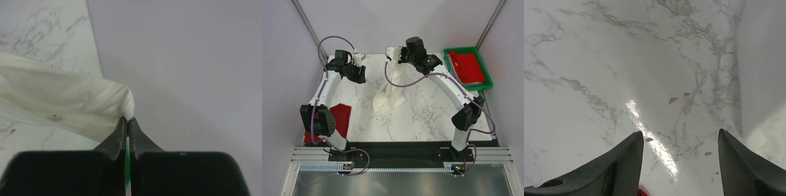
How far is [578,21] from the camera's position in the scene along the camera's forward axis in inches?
12.27

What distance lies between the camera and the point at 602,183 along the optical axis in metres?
0.078

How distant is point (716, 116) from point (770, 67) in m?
0.100

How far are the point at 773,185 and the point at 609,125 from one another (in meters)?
0.278

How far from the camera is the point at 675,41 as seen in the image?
316 millimetres

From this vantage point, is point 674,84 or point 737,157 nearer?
point 737,157

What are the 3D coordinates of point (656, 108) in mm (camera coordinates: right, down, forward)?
(2, 14, 327)

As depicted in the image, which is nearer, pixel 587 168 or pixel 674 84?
pixel 587 168

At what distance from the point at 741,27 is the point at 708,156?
18.1 centimetres

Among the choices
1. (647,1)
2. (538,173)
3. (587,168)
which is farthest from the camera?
(538,173)

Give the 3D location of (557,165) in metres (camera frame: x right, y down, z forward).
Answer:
(-0.129, 0.090, 0.335)

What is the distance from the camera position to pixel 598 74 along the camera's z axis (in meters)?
0.320

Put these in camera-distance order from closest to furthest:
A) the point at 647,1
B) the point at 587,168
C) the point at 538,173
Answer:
the point at 587,168, the point at 647,1, the point at 538,173

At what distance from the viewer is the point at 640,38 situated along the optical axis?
0.315 m

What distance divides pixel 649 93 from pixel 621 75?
0.043 meters

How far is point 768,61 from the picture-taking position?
32.0cm

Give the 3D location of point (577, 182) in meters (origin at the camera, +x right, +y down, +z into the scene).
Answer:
(-0.024, 0.026, 0.076)

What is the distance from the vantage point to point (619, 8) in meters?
0.310

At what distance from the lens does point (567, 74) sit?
1.049ft

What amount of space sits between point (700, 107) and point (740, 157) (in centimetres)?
23.2

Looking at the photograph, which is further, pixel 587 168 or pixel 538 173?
pixel 538 173

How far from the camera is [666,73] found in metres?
0.321

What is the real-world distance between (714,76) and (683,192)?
0.171 m
